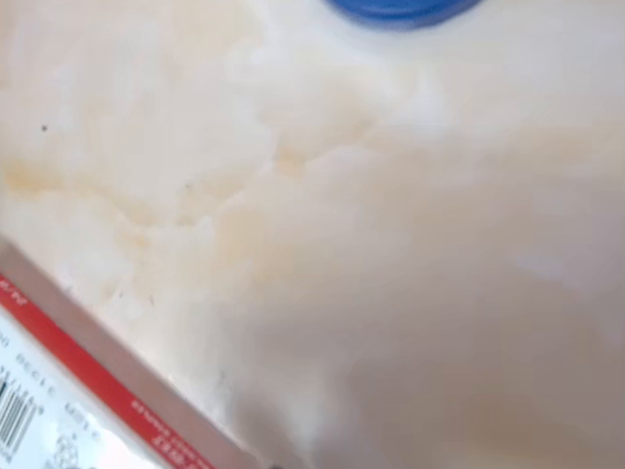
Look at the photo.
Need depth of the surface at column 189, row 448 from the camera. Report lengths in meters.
0.122 m
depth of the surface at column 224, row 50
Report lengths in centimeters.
11.9 cm
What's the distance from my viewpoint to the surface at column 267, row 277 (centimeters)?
11.9 cm
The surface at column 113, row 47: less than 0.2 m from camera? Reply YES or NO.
YES
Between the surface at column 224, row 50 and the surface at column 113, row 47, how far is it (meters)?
0.026 m
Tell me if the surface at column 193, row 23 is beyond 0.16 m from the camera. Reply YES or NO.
NO
